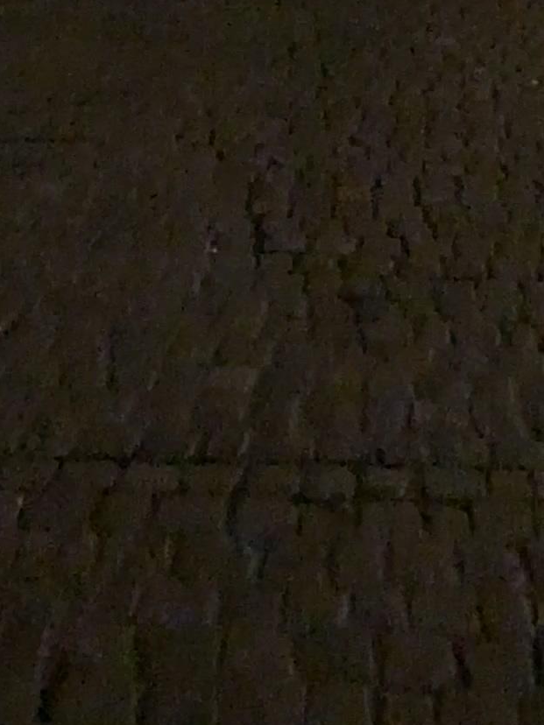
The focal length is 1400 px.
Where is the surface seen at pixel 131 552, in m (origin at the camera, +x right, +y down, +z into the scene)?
(-0.20, 0.27, 2.09)

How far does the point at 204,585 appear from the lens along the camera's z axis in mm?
2022

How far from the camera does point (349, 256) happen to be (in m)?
3.03

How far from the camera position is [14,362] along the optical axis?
102 inches

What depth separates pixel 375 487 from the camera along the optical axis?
225 cm

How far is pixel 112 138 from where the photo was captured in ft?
12.1

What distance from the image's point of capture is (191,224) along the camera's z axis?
318 cm

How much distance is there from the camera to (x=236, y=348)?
265cm

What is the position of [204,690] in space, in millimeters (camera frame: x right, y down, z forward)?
(-84, 411, 1835)

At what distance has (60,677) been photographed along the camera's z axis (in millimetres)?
1859

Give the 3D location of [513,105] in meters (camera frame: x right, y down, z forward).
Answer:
(0.70, -0.74, 3.98)

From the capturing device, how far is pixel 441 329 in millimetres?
2735
